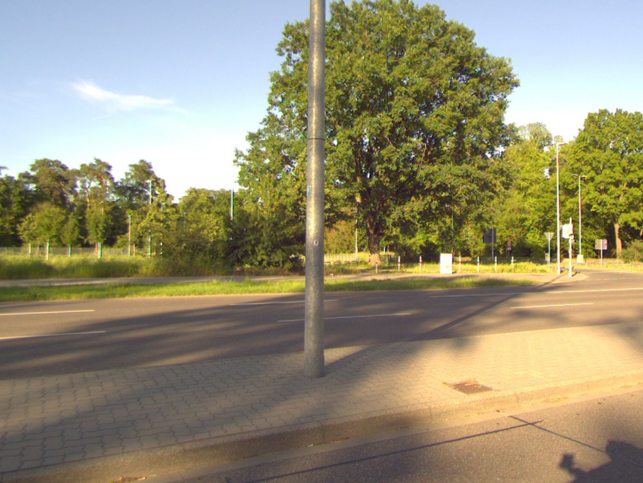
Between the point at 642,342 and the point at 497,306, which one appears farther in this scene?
the point at 497,306

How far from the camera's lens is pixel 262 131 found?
1784 inches

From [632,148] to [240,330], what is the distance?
7580cm

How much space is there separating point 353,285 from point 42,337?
12037 millimetres

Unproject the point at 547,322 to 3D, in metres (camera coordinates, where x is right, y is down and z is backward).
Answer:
(4.13, 1.42, -9.70)

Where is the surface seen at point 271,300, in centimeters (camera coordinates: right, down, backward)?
(-120, 138, -1361)

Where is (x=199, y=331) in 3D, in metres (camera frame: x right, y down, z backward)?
(-1.89, 1.35, -8.83)

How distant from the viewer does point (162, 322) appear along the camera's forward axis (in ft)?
32.1

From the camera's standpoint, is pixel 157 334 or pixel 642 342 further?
pixel 157 334

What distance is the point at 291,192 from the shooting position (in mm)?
27307

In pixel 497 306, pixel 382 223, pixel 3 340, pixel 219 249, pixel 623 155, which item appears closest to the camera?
pixel 3 340

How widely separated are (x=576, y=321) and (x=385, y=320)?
3561 millimetres

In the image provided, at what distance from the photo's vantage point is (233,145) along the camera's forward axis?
1760 inches

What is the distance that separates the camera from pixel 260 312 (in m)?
11.2

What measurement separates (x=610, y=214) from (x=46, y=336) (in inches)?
3205

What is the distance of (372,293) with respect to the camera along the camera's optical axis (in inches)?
618

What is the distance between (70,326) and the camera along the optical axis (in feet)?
30.7

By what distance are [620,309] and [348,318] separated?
254 inches

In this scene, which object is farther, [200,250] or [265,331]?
[200,250]

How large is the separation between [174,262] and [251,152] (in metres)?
16.3

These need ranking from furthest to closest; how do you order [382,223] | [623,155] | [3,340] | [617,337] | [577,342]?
[623,155] > [382,223] > [3,340] > [617,337] > [577,342]

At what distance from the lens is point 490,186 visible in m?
38.9

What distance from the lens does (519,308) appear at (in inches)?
472
